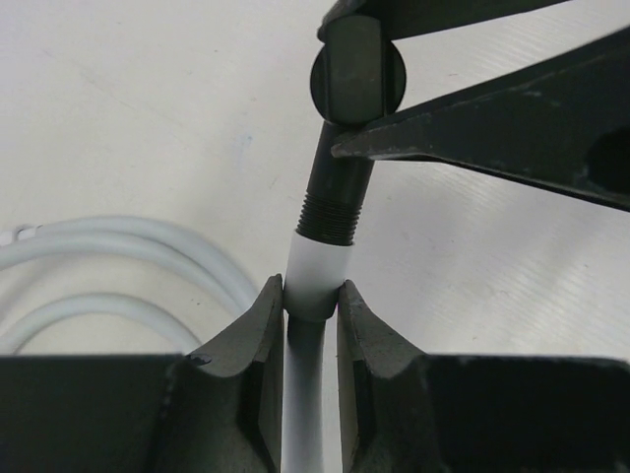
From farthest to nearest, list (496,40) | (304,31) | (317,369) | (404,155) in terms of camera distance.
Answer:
1. (304,31)
2. (496,40)
3. (317,369)
4. (404,155)

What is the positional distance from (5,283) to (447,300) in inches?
13.06

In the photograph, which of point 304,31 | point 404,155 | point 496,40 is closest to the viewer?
point 404,155

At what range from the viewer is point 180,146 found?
0.281 meters

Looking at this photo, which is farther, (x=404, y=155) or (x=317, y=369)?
(x=317, y=369)

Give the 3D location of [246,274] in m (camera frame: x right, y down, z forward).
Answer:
(-0.049, 0.022, 0.267)

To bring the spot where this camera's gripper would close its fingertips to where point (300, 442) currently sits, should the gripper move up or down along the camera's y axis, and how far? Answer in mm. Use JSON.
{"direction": "down", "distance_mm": 53}

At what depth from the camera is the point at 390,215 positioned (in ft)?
0.830

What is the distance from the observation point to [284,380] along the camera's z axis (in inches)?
5.31

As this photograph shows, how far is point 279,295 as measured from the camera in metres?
0.126

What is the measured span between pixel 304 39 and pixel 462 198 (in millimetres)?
155

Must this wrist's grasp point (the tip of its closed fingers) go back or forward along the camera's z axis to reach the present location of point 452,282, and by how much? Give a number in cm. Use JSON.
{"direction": "forward", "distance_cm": 9.5}

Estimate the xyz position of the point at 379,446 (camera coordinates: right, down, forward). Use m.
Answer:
(0.010, 0.034, 0.064)

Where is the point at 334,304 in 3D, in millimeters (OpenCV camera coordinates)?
(6, 22, 135)

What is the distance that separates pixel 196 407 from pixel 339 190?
3.35 inches

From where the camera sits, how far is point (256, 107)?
0.273 metres

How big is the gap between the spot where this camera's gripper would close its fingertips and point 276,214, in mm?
125

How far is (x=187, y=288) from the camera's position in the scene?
0.899 ft

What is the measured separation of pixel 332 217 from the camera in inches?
4.85

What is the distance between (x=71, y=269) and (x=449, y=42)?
12.45 inches

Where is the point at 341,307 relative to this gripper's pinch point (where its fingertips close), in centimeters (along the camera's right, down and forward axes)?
(0.9, 0.4, -2.3)

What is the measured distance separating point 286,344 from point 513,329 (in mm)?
167

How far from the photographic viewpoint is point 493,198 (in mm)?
244

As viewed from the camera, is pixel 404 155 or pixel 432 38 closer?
pixel 404 155

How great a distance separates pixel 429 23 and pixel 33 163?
325 millimetres

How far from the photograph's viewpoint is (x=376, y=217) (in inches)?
10.01

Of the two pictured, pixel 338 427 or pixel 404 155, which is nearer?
pixel 404 155
